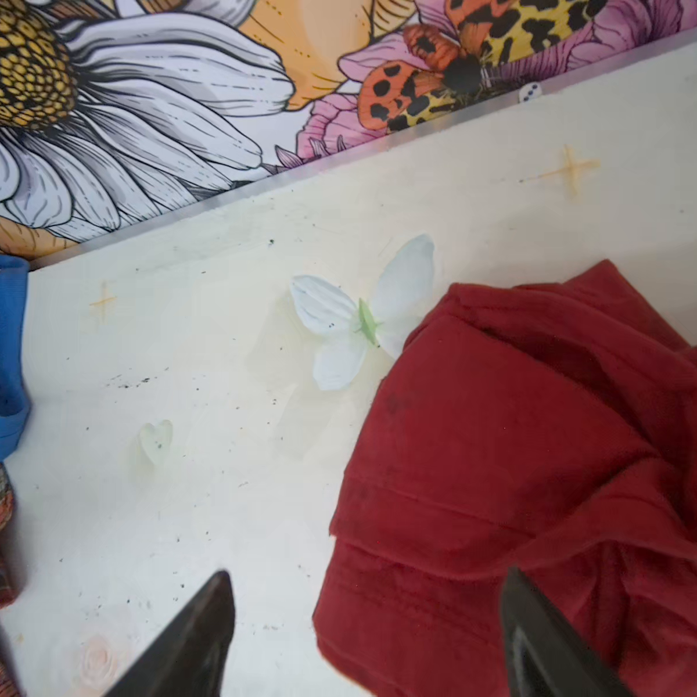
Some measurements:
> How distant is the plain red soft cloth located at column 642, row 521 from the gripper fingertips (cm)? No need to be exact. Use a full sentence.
Measured from the fingertips, the plain red soft cloth is 9 cm away.
